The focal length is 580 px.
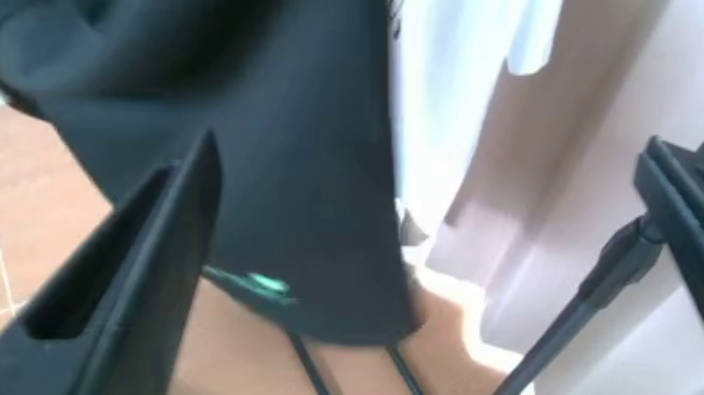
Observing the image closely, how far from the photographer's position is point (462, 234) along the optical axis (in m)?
1.139

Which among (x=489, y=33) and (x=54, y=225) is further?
(x=54, y=225)

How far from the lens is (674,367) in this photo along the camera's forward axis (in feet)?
2.595

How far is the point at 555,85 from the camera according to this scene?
0.812 m

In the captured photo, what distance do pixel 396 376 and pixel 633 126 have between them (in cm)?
68.7

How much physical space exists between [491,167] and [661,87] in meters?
0.369

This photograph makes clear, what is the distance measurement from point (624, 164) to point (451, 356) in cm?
61.2

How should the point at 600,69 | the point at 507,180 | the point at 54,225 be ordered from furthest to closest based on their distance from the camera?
the point at 54,225 > the point at 507,180 > the point at 600,69

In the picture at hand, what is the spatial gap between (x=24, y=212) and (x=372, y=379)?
2.672ft

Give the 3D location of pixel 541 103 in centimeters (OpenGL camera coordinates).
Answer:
(28.0, 14.1, -84.2)

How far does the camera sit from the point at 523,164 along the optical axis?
94.0cm

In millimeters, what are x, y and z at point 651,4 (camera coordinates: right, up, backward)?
(343, 222, -638)

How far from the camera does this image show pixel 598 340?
867mm

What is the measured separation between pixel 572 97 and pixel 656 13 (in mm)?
209

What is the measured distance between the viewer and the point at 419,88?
0.796 metres

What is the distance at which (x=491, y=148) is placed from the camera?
3.111ft

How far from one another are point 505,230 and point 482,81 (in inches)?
15.84

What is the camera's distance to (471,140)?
834mm

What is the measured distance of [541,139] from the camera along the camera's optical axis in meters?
0.886

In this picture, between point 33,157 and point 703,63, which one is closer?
point 703,63

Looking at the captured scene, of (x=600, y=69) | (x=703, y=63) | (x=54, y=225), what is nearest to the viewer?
(x=703, y=63)

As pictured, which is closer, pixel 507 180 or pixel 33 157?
pixel 507 180

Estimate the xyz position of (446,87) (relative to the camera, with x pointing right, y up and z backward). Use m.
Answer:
(0.127, 0.150, -0.776)
